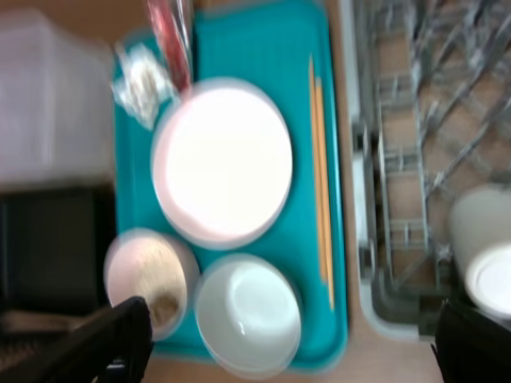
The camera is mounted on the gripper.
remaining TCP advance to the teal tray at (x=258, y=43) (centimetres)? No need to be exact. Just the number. 37
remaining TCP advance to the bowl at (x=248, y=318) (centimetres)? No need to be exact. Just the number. 23
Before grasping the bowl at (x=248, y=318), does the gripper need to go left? Yes.
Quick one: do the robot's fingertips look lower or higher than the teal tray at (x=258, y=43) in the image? Lower.
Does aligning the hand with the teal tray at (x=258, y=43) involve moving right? No.
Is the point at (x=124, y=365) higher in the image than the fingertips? No.
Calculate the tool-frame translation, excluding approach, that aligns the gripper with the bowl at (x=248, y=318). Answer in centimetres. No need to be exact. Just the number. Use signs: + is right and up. (-5, -23)
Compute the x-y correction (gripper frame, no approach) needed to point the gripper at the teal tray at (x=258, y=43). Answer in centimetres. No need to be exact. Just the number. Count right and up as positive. (-4, 6)
